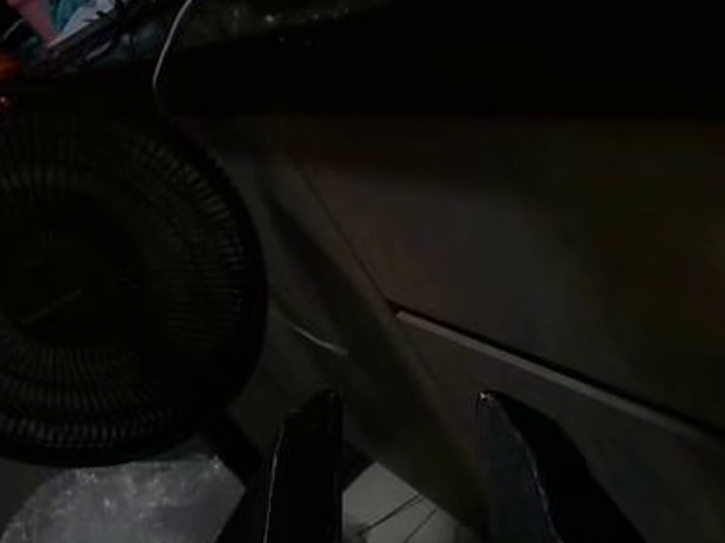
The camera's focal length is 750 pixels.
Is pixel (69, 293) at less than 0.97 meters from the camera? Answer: yep
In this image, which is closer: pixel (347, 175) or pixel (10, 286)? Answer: That's pixel (347, 175).
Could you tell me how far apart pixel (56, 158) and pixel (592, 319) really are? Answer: ~0.480 meters
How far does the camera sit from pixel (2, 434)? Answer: About 0.708 meters from the camera.
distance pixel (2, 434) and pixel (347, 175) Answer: roughly 0.462 meters
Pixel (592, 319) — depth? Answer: About 0.355 meters from the camera.
